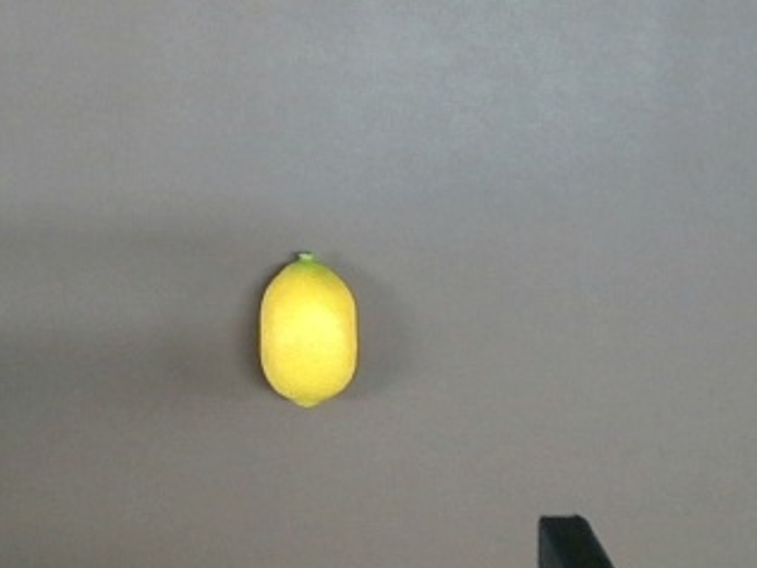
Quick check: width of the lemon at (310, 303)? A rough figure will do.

Maybe 58 millimetres.

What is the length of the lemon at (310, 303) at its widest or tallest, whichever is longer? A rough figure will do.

Estimated 92 millimetres.

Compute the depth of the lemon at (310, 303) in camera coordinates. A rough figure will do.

Its depth is about 551 millimetres.

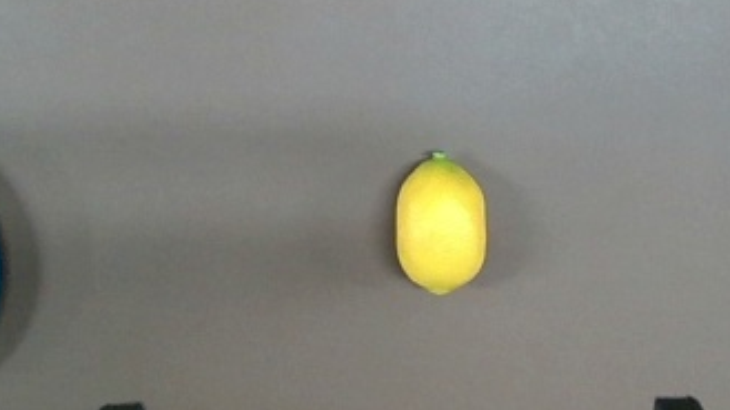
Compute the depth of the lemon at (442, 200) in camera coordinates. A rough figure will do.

Its depth is about 550 millimetres.

